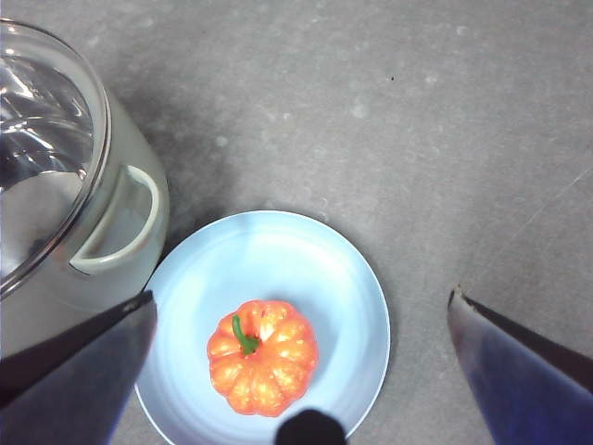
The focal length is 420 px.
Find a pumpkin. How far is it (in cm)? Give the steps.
Location: (262, 357)
Opposite edges: (221, 394), (304, 318)
Span in the image = sqrt((304 - 221)**2 + (394 - 318)**2) = 113 px
Actual span ~ 7.5 cm
Depth = focal length * actual span / span in the image = 420 * 7.5 / 113 = 27.9 cm
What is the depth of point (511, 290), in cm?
35.6
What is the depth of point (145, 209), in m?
0.291
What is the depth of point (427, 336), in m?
0.344
